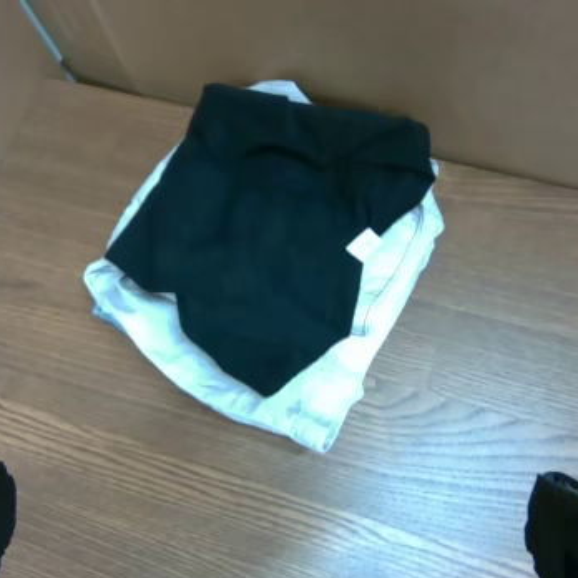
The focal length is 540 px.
Operator: How far away from the fingertips is the dark cloth at pixel 293,175 in meters? Use a full sentence.
Robot: Distance from the claw tips to the dark cloth at pixel 293,175 is estimated at 0.411 m.
